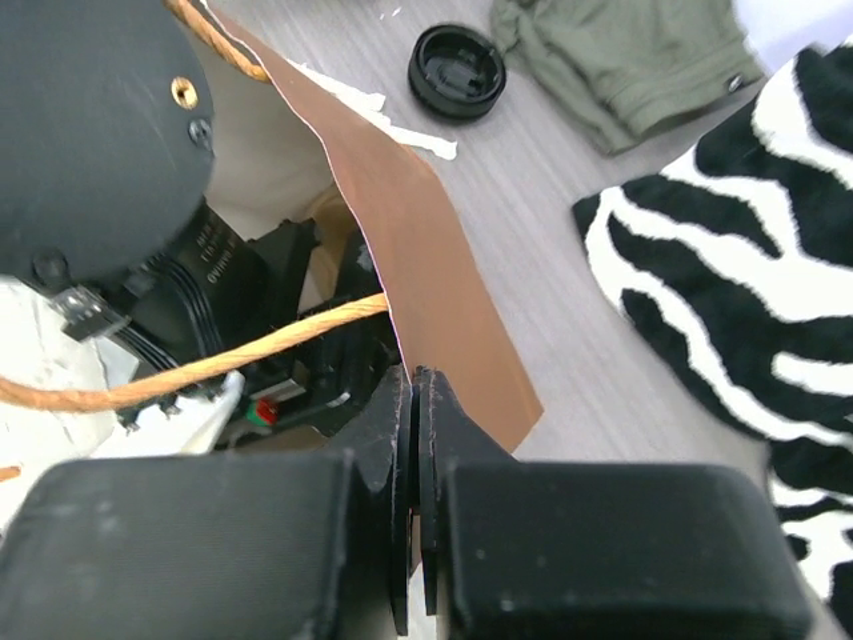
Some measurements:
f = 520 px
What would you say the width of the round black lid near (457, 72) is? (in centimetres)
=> 8.6 cm
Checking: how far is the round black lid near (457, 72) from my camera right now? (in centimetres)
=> 49.0 cm
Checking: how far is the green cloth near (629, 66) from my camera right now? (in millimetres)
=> 515 mm
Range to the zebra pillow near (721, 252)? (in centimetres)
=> 41.4 cm
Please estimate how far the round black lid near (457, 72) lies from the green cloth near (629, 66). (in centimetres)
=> 17.6 cm
